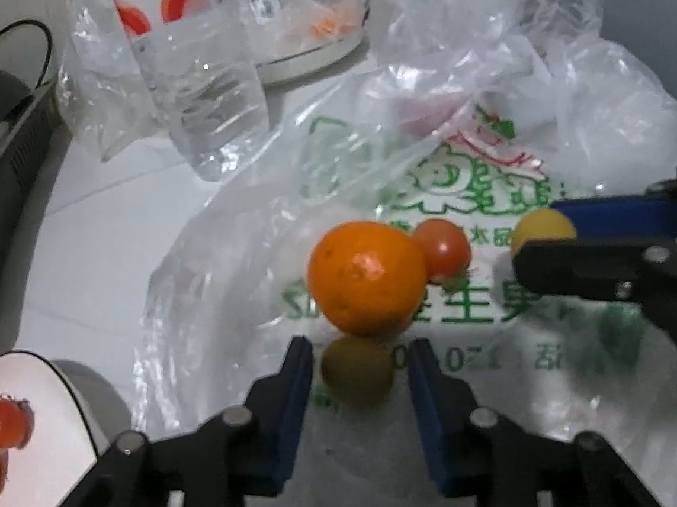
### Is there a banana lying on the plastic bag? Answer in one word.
No

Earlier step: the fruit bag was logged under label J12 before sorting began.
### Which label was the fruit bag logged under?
Label J12

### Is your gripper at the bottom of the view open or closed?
The gripper is open.

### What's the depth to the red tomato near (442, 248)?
13.9 cm

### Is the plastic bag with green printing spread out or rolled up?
The plastic bag is spread out on the white surface.

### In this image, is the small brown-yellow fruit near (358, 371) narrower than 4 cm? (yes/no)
Yes

